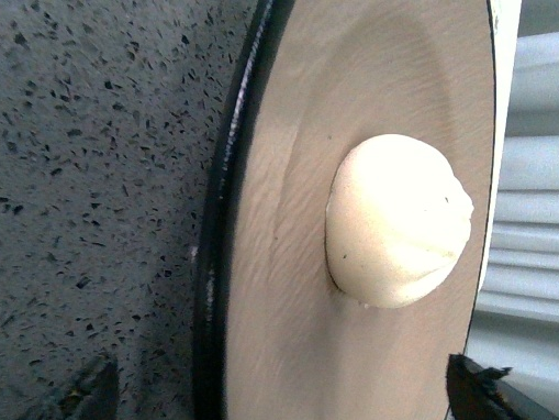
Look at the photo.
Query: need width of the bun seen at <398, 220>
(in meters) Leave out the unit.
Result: 0.045
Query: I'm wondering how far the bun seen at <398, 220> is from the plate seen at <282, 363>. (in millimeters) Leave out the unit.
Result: 53
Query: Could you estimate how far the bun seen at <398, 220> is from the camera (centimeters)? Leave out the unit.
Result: 12.5
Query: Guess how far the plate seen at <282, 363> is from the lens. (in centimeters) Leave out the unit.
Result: 12.9
